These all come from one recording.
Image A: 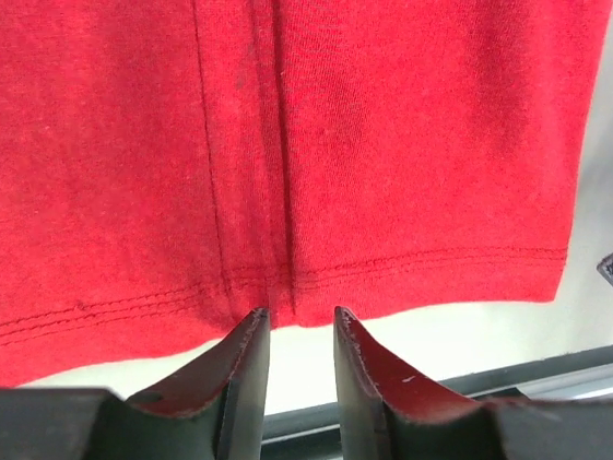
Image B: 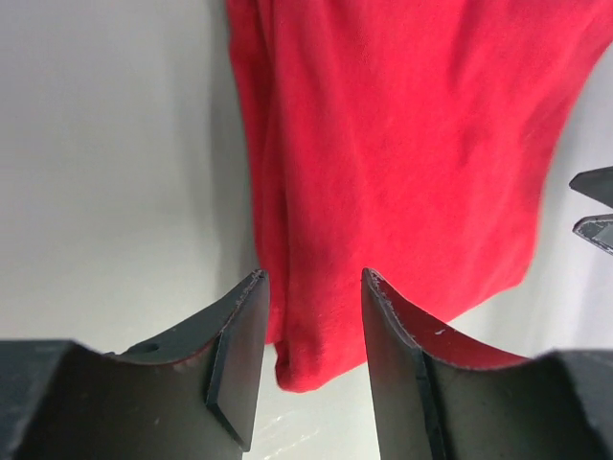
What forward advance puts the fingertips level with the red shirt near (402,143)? roughly 81 mm
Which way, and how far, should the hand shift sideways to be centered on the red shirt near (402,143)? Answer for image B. right 46 mm
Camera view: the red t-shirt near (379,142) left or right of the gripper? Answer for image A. right
